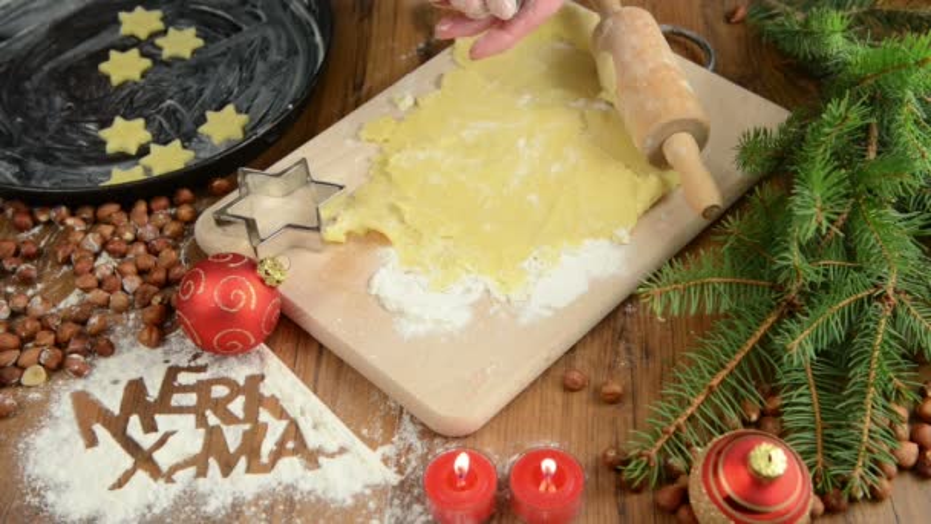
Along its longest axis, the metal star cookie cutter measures 8 cm.
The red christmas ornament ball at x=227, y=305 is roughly 6 cm across.
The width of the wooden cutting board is 26 cm.
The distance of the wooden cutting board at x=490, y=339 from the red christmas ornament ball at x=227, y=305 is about 14 cm.
